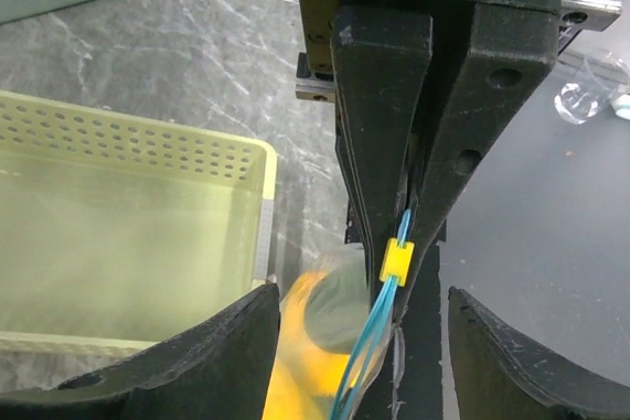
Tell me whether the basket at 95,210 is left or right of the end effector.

Left

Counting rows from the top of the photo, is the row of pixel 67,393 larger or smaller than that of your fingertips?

Larger

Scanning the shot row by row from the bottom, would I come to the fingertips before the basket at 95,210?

Yes

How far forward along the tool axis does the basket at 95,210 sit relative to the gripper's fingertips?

About 9 in

